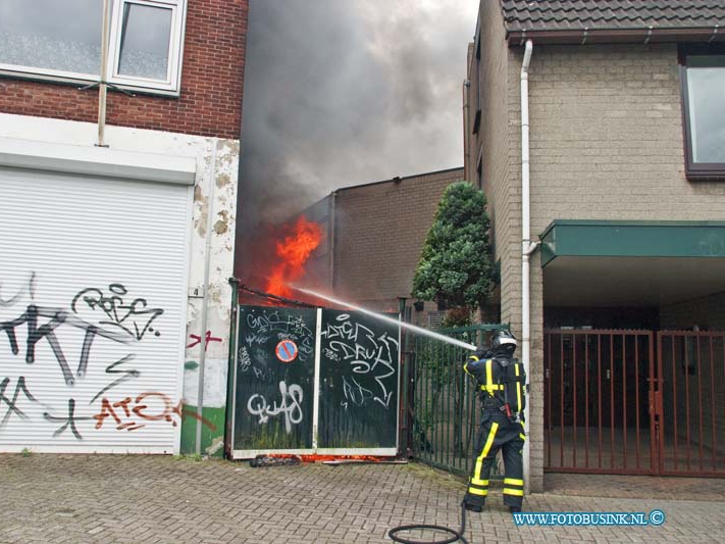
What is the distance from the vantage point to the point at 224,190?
7.96 m

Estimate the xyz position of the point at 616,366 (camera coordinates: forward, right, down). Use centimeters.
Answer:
(1227, 508, 190)

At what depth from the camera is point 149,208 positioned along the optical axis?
7.80 m

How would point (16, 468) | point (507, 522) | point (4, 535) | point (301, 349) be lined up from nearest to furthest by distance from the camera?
point (4, 535), point (507, 522), point (16, 468), point (301, 349)

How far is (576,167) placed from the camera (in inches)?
278

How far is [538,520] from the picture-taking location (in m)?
5.46

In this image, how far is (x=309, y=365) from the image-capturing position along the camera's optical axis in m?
7.76

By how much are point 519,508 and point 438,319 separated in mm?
9884

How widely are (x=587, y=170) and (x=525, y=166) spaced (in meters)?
0.76

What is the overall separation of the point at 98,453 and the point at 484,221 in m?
5.96

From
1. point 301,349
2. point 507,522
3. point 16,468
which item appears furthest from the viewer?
point 301,349

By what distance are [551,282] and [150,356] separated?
545 cm

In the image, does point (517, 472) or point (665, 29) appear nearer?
point (517, 472)

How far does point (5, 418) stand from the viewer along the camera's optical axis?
7138 millimetres

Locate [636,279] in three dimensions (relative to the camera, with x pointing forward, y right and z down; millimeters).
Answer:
(8019, 3585, 94)

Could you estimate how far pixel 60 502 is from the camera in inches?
212

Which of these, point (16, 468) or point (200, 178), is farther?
point (200, 178)

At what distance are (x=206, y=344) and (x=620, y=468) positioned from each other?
5365mm

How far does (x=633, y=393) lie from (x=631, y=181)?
21.8ft

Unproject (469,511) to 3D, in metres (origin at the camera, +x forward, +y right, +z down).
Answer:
(5.71, 1.00, 2.25)

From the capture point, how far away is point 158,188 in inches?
309

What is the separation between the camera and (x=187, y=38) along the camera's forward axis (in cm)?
806
